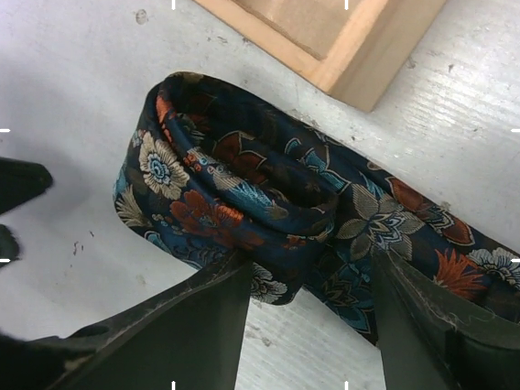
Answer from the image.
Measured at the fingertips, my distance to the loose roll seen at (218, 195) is 4 centimeters.
